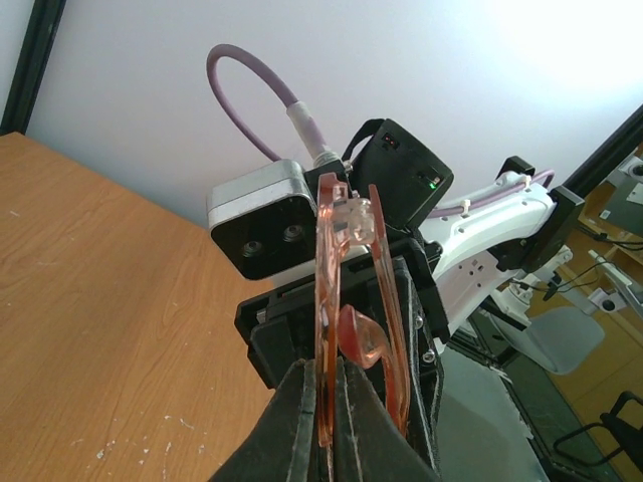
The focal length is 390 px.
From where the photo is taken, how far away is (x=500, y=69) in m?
0.73

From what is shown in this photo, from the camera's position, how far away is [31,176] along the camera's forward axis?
628 millimetres

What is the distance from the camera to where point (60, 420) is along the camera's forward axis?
1.266 feet

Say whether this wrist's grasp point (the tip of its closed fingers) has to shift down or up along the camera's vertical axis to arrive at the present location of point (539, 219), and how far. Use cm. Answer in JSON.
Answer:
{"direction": "up", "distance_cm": 5.9}

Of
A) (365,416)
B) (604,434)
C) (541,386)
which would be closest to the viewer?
(365,416)

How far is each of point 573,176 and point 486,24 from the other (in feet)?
1.22

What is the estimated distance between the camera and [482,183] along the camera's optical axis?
0.84 meters

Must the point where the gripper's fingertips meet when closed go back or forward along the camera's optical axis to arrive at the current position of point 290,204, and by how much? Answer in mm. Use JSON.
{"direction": "forward", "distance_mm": 55}

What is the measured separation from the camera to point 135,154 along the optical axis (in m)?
0.78

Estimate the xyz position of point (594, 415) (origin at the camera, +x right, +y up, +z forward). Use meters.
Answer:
(2.054, -1.287, 2.894)

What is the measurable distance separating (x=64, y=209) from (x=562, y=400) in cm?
357.6

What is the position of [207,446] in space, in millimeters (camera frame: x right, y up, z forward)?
(-128, -236, 451)

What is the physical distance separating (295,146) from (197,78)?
0.718ft

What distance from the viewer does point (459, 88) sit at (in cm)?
74.2

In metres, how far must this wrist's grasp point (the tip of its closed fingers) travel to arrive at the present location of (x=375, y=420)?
0.03

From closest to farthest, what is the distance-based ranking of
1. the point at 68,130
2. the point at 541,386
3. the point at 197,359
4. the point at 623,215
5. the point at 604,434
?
the point at 197,359 → the point at 68,130 → the point at 623,215 → the point at 604,434 → the point at 541,386

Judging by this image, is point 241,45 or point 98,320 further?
point 241,45

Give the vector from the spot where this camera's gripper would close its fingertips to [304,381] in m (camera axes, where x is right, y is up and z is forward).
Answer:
(-0.004, 0.006, -0.014)

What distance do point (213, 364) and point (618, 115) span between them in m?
0.88

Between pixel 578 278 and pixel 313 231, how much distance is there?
96.6 cm

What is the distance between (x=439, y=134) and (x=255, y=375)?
0.57 meters

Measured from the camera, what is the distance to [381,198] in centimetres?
24.3

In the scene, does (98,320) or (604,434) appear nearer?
(98,320)

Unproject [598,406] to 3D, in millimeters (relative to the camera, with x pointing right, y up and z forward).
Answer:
(2091, -1224, 2904)

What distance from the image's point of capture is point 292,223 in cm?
15.8

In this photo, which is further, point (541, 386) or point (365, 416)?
point (541, 386)

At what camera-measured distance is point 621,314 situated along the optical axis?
10.040 ft
